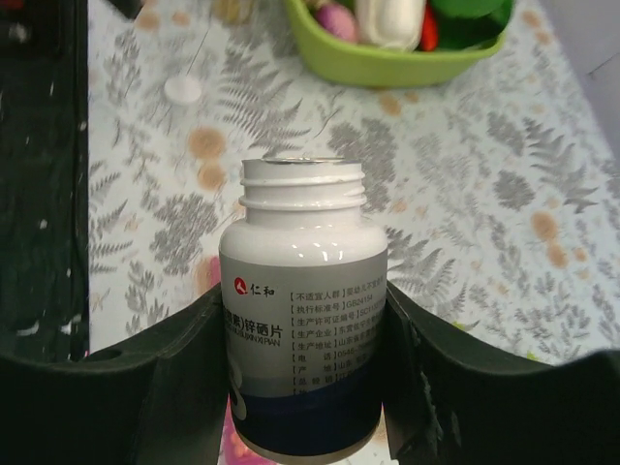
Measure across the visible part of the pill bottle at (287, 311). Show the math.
True span ≈ 4.4 cm
Edges: (225, 311), (383, 311)
Span in the image = 383 − 225 = 158 px
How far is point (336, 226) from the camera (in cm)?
9.9
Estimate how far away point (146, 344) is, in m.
0.083
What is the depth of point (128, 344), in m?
0.084
